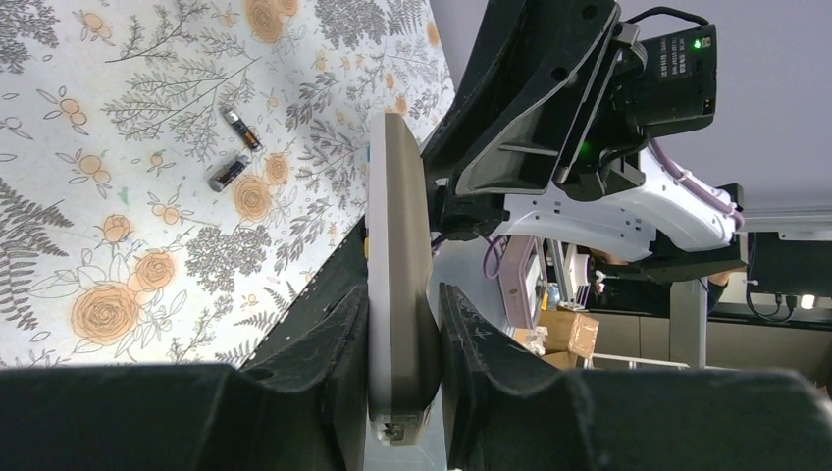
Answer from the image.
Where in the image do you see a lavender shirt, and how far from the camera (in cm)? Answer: can't see any lavender shirt
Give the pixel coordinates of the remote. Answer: [397, 196]
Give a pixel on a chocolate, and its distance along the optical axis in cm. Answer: not in frame
